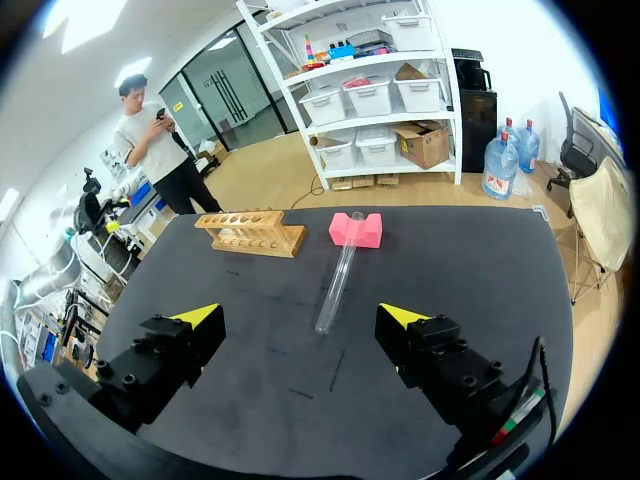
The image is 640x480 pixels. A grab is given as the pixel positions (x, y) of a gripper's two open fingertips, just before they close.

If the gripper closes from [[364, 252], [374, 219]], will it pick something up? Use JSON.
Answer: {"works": true}

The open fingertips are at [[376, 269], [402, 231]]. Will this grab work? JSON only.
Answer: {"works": false, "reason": "misses"}

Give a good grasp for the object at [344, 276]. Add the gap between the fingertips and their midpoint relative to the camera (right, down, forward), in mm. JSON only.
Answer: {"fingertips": [[330, 244], [382, 248]], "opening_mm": 90, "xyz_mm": [81, 22, 340]}

